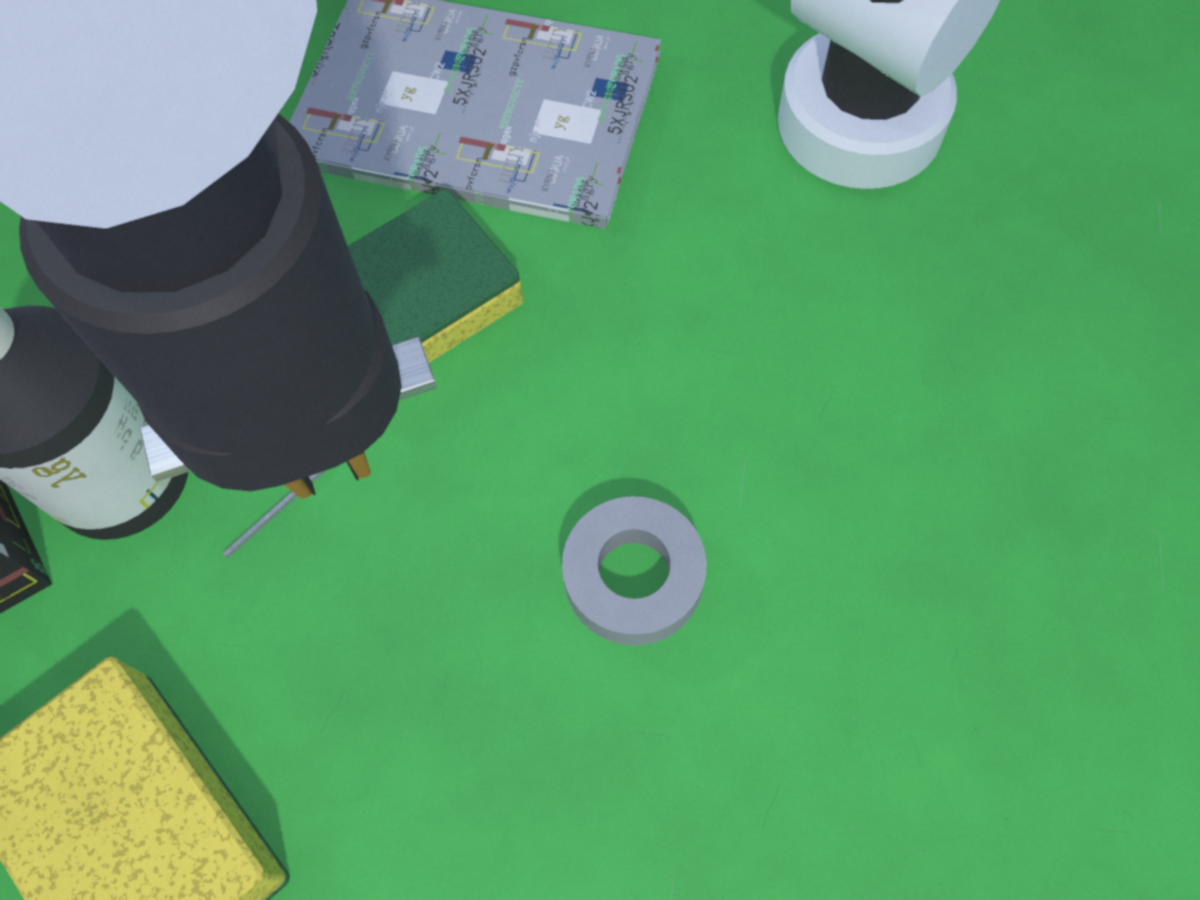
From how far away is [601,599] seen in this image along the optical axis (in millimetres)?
464

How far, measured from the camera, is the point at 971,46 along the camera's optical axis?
0.523 meters

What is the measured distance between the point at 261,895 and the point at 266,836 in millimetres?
29

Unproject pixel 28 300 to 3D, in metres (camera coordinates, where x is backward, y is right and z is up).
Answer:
(-0.556, -0.296, 0.077)

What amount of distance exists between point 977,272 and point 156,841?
0.457m

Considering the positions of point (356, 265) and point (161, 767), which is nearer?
point (161, 767)

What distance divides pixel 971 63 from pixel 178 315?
519 mm

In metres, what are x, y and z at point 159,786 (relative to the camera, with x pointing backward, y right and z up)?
(-0.417, -0.171, -0.130)

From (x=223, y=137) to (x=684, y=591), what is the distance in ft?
1.027

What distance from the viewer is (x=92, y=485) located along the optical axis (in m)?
0.453

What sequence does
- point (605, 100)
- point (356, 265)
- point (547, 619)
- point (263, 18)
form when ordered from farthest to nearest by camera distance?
point (605, 100), point (356, 265), point (547, 619), point (263, 18)

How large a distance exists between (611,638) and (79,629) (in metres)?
0.239

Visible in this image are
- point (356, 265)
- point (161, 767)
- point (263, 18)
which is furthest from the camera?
point (356, 265)

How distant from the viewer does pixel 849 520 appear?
0.497 metres

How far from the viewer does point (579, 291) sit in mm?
551

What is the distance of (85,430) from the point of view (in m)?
0.427

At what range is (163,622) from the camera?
484 millimetres

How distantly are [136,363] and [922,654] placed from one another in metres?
0.351

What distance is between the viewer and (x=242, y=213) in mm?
228

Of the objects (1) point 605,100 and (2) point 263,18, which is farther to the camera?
(1) point 605,100

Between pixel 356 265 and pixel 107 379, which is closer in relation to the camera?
pixel 107 379

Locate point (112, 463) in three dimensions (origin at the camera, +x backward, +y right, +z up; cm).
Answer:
(-45.2, -20.5, -0.6)

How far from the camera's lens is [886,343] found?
535 millimetres
